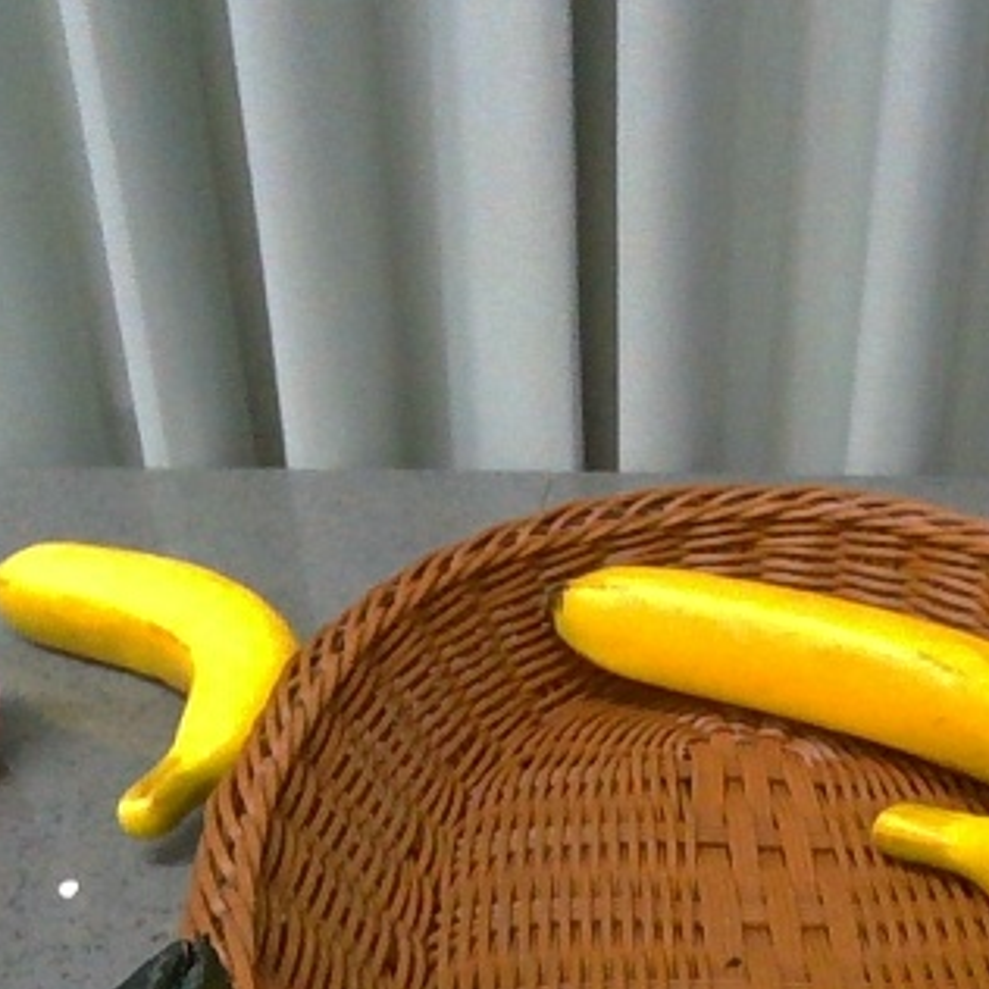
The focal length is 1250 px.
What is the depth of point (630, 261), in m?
0.608
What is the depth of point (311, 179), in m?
0.593
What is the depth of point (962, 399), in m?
0.659
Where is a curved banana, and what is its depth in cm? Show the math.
Position in the image: (915, 683)
Opposite edges: (835, 726), (872, 609)
Size in pixels = √((872 − 835)² + (726 − 609)²) = 123 px
Actual size ≈ 3.7 cm
Distance = focal length × actual size / size in pixels = 1250 × 3.7 / 123 = 37.6 cm
